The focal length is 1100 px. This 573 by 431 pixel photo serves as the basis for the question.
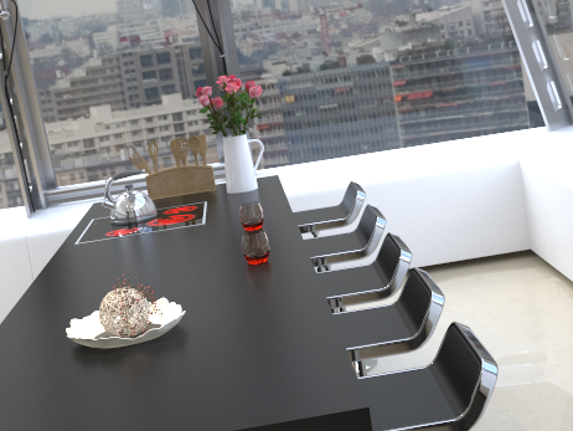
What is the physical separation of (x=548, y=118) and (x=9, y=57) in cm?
341

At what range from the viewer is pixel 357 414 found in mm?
2306

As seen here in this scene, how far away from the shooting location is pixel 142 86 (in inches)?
274

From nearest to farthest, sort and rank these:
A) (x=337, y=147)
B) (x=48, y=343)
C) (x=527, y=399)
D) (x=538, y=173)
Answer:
(x=48, y=343), (x=527, y=399), (x=538, y=173), (x=337, y=147)

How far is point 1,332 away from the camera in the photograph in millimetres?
3433

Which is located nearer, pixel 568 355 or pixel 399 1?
pixel 568 355

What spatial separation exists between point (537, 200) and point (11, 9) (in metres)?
3.36

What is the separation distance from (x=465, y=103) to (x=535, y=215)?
981 mm

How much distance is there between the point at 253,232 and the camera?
390 centimetres

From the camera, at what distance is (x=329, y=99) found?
23.3ft

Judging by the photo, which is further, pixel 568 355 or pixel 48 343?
pixel 568 355

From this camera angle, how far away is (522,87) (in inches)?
283

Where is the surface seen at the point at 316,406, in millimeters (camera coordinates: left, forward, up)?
(-65, 2355, -398)

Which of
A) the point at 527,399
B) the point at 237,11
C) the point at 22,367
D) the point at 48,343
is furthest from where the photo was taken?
the point at 237,11

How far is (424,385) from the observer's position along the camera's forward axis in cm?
272

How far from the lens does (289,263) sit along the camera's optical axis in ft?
12.4

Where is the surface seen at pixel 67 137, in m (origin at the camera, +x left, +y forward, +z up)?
(1.39, 7.05, 0.50)

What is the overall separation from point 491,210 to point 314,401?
4.67 m

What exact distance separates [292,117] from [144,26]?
1.12 m

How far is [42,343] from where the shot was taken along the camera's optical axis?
10.6 ft

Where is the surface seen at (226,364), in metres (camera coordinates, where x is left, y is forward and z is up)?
(0.15, 2.75, -0.36)

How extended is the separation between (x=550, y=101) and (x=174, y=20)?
2484mm
